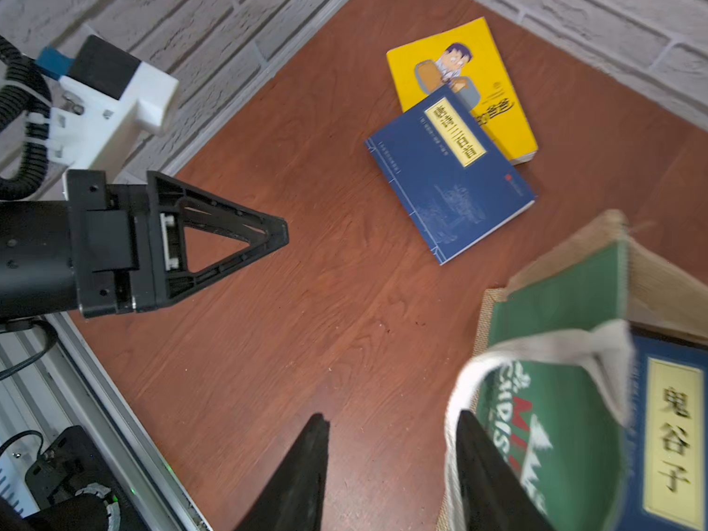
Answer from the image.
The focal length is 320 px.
### What horizontal direction in the frame should the yellow cartoon book near column 465, row 74 be shifted so that it lines up with the gripper?
(A) left
(B) right
(A) left

### Which way in the image, up or down, should the robot move the yellow cartoon book near column 465, row 74 to put it at the navy book near column 448, row 180?
(A) up
(B) down
(B) down

### As seen in the frame, on which horizontal side of the fingertips is the navy book near column 448, row 180?
(A) right
(B) left
(A) right

### If the gripper moves 20 cm straight forward, do its fingertips overshoot the position level with the yellow cartoon book near column 465, row 74?
(A) No
(B) Yes
(A) No

### Would the fingertips overshoot the navy book near column 448, row 180 if the gripper advanced 60 cm?
(A) Yes
(B) No
(A) Yes

